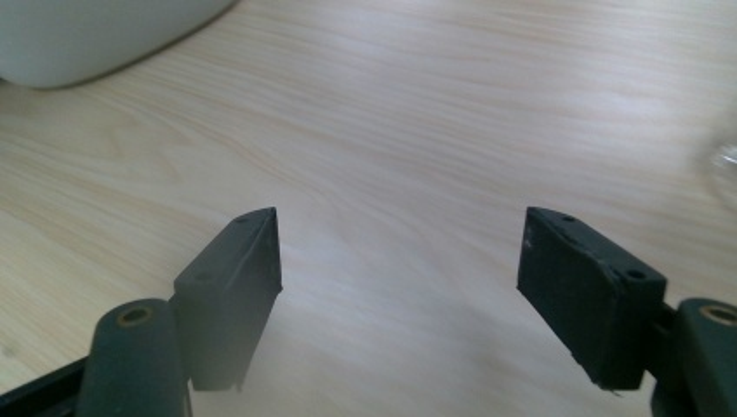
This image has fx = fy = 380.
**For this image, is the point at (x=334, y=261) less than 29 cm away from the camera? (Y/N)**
Y.

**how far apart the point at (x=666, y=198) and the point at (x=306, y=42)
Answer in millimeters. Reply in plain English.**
The point at (x=666, y=198) and the point at (x=306, y=42) sit about 208 mm from each other.

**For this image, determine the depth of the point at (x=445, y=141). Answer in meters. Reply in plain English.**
From where the picture was taken, the point at (x=445, y=141) is about 0.183 m away.

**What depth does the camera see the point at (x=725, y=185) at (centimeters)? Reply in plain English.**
The distance between the lens and the point at (x=725, y=185) is 15.8 cm.

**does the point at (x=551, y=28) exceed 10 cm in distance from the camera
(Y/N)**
Y.

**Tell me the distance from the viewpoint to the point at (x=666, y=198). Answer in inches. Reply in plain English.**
From the viewpoint of this photo, the point at (x=666, y=198) is 6.2 in away.

